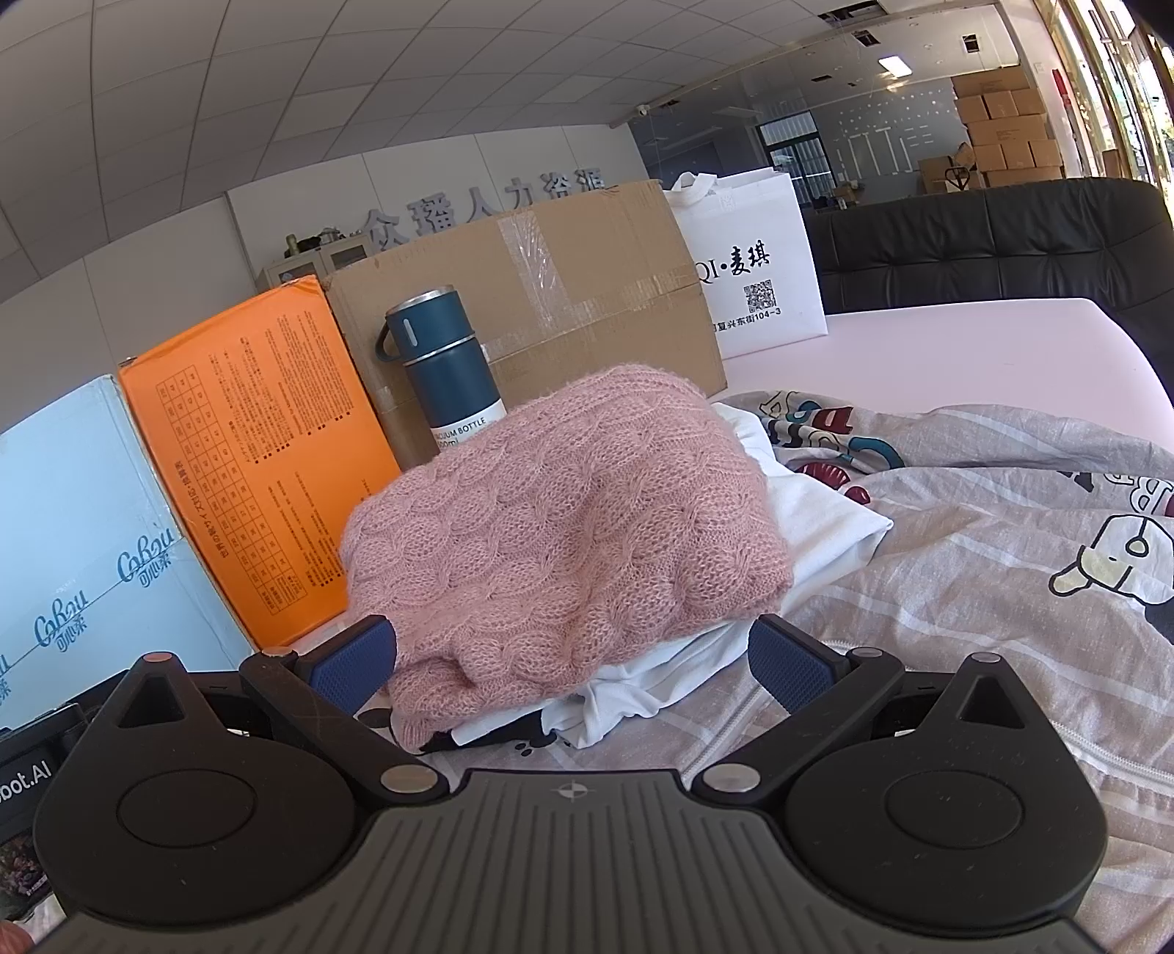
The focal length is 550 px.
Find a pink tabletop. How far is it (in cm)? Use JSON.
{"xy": [954, 353], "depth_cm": 50.3}
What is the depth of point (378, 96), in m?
2.809
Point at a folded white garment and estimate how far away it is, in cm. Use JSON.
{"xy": [814, 529], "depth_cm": 25.8}
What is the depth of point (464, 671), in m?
0.220
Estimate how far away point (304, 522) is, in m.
0.446
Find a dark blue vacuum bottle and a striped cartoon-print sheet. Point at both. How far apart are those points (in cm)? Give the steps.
Dark blue vacuum bottle: at (440, 368), depth ≈ 42.7 cm
Striped cartoon-print sheet: at (990, 588), depth ≈ 17.8 cm
Gap in the image plane ≈ 31.4 cm
Depth gap = 42.7 - 17.8 = 24.9 cm
Total distance = sqrt(gap in the image plane^2 + depth gap^2) = sqrt(31.4^2 + 24.9^2) = 40.1 cm
